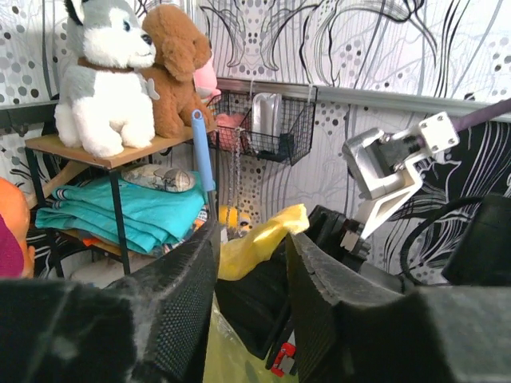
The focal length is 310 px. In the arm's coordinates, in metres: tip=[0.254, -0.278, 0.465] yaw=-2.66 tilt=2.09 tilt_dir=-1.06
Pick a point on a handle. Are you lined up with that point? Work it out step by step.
Handle: pixel (197, 121)
Spot straight below the gripper: (246, 299)
Offset right in the image ≈ -0.106 m
Offset up in the image ≈ 0.434 m
Image right, in the arm's axes = (cos(yaw), sin(yaw)) = (cos(-2.66), sin(-2.66)) = (-0.886, -0.463)
Image up, in the arm's axes = (-sin(yaw), cos(yaw)) = (0.463, -0.886)
Move = offset right · image right + offset up · image up = -0.106 · (-0.886, -0.463) + 0.434 · (0.463, -0.886) = (0.295, -0.335) m
Goal = tip + move = (0.254, -0.278) + (0.295, -0.335) = (0.549, -0.613) m
Distance to move = √(0.295² + (-0.335)²) = 0.446 m
Lined up (within 0.02 m)? 0.446 ≥ 0.02, so no
